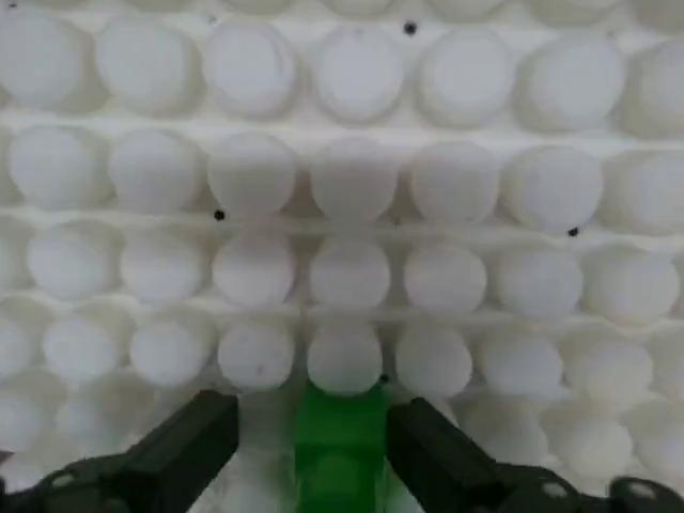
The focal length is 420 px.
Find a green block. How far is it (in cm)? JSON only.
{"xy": [338, 430], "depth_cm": 13.4}
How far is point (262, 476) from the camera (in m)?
0.162
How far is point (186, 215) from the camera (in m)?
0.144
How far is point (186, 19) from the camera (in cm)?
12.6
